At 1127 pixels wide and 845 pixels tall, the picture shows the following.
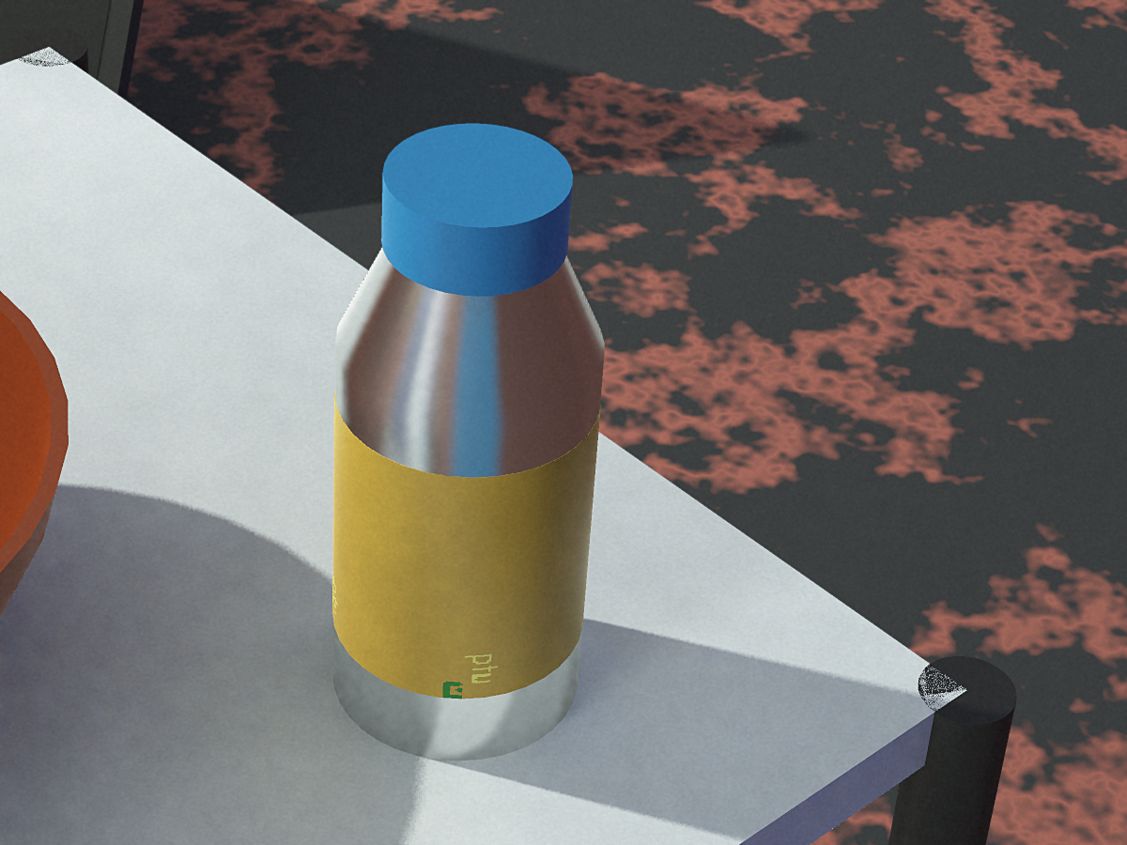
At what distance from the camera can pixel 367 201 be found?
1.07 metres

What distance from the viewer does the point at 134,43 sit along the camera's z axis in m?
1.02

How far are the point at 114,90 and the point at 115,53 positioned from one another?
0.53 inches

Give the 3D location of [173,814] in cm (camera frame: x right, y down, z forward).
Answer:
(-6.6, 6.7, 48.3)

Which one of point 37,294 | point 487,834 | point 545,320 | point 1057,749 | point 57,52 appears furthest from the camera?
point 1057,749

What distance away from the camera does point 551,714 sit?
502 mm

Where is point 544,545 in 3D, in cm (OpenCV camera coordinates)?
(-0.3, 2.0, 47.3)

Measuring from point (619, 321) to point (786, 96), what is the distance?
175 mm

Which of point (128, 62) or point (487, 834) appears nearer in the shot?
point (487, 834)

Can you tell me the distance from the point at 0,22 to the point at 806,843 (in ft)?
2.04

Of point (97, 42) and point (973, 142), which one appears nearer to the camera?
point (97, 42)

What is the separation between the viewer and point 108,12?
101.6 centimetres

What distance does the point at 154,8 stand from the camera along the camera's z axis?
117.0 centimetres

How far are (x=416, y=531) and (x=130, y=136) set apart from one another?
0.704 feet

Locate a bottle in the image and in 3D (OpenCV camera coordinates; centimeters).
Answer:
(465, 452), at (-1.6, 0.5, 45.5)

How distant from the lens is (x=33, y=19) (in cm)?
102.5

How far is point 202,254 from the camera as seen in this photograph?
24.17 inches

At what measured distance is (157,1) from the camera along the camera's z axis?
1175 millimetres
